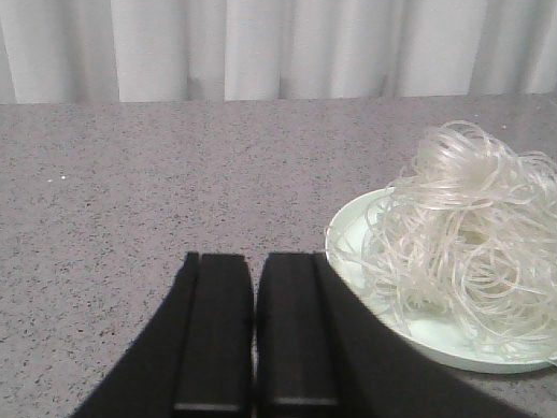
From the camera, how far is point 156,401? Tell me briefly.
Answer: Relative to the camera, point 156,401 sits at a depth of 69 mm.
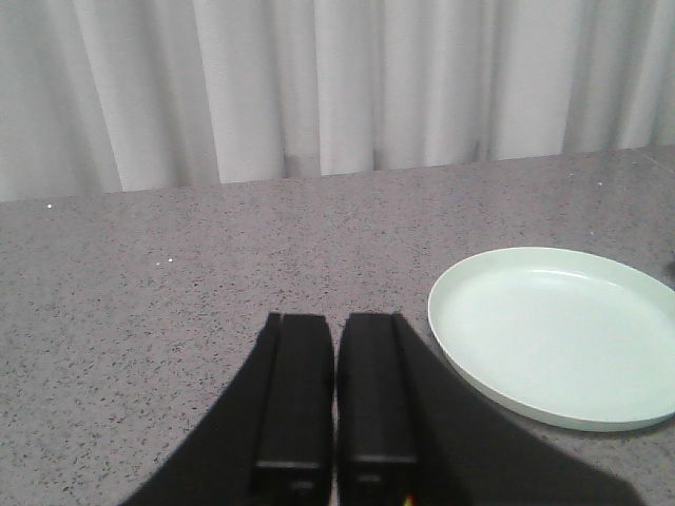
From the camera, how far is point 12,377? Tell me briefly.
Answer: Relative to the camera, point 12,377 sits at a depth of 372 mm.
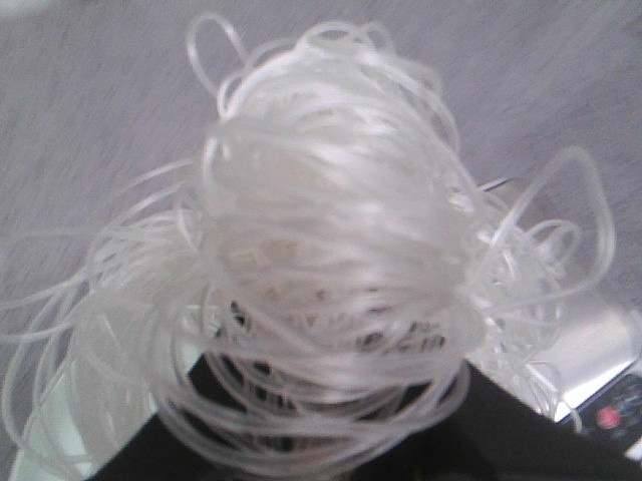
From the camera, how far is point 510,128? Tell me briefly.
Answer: Relative to the camera, point 510,128 sits at a depth of 444 mm.
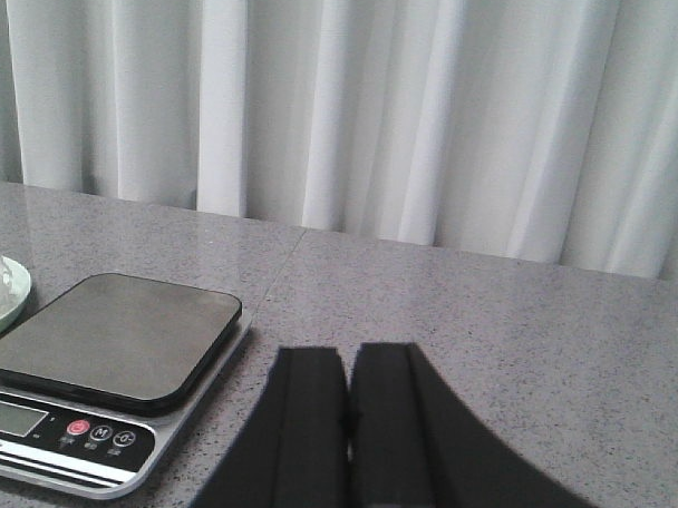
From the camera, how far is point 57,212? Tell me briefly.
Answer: Relative to the camera, point 57,212 sits at a depth of 686 mm.
